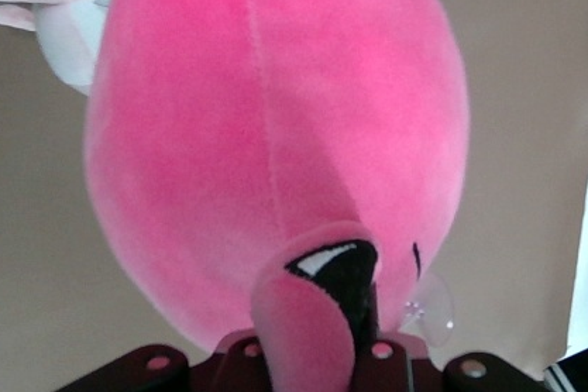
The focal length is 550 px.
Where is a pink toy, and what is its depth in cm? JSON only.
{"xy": [277, 131], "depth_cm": 14.7}
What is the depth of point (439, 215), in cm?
17.2
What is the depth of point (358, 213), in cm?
15.0
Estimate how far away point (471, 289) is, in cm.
92.2
